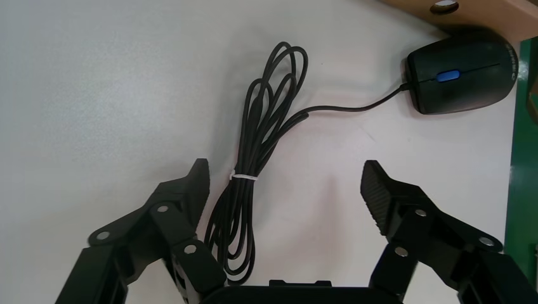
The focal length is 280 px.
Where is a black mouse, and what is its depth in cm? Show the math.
Position in the image: (459, 72)
Edges: (409, 84), (517, 61)
Span in the image = √((517 − 409)² + (84 − 61)²) = 110 px
Real span ≈ 8.1 cm
Depth = focal length × real span ÷ span in the image = 280 × 8.1 ÷ 110 = 20.6 cm
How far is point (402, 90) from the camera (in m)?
0.203
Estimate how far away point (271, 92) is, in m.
0.175
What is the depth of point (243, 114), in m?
0.170
